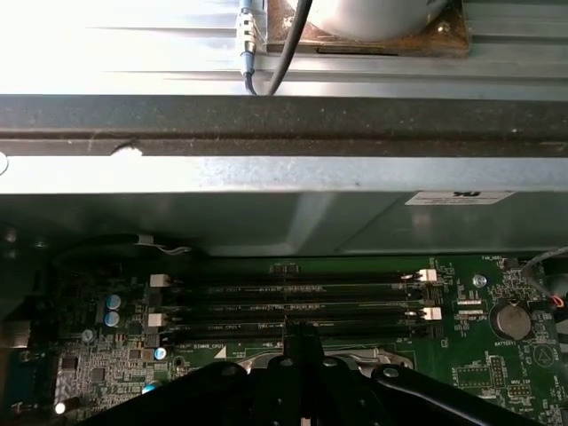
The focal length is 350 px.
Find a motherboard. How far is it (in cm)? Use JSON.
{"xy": [462, 319], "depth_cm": 21.1}
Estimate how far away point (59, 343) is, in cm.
19.6
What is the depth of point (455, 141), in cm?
6.8
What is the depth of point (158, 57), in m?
0.271
